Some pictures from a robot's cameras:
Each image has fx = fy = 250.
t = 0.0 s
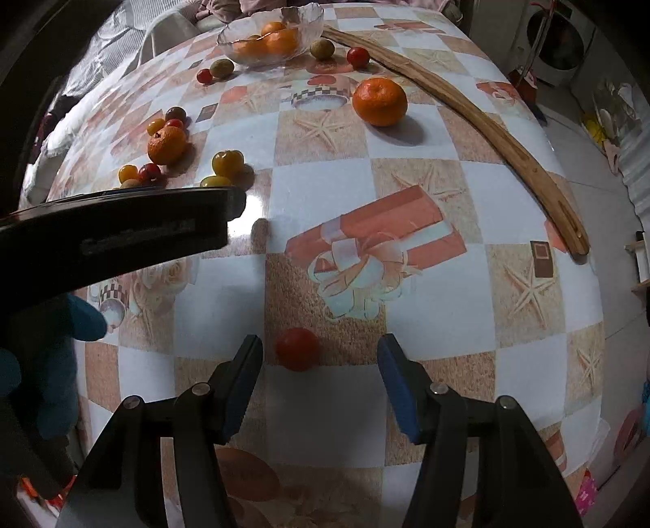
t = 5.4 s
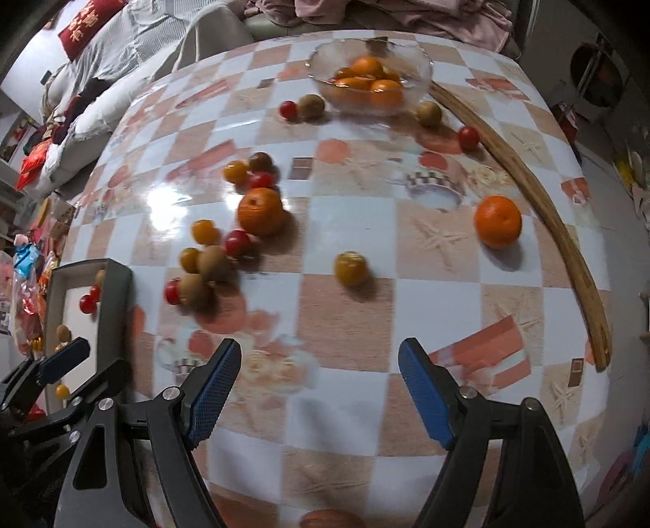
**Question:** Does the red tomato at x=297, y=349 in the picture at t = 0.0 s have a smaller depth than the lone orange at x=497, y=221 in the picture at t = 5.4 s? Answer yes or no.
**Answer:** Yes.

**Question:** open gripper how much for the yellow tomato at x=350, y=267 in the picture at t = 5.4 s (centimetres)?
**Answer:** 2 centimetres.

